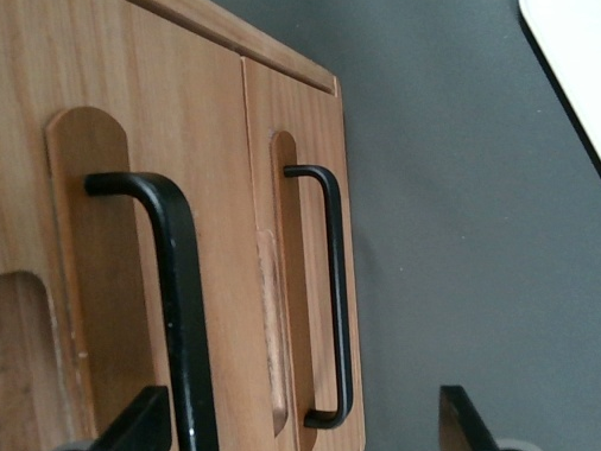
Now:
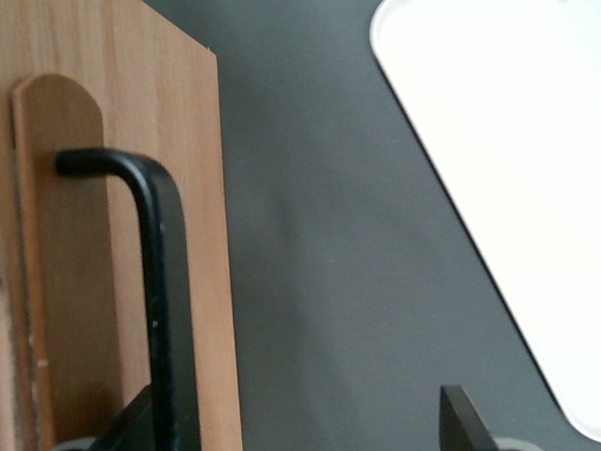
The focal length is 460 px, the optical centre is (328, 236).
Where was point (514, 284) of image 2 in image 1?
out of view
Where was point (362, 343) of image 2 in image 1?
[495, 324]
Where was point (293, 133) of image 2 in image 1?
[425, 104]
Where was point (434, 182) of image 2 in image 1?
[583, 155]
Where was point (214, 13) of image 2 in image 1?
out of view
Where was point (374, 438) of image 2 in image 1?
[504, 420]
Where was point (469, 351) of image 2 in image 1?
out of view
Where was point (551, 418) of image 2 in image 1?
out of view
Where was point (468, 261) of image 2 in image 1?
out of view
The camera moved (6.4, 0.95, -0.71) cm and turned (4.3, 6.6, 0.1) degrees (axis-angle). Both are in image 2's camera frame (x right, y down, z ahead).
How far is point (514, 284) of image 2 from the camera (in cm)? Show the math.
Same point in image 1: out of view, so can't triangulate
Depth ≈ 35.5 cm
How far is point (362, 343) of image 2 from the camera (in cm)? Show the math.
Same point in image 1: (495, 324)
Lens distortion: small
Without the rotation = (495, 324) rotated by (-4.3, -6.6, -0.1) degrees = (440, 356)
Shift in x = 440 - 362 = 78 px
Pixels from centre = 440 - 328 = 112 px
Depth = (focal length * move right - pixels from centre * move ahead) / shift = (460 * 6.4 - 112 * (-0.71)) / 78 = (2944 - (-79.52)) / 78 = 3023.52 / 78 = 38.8 cm
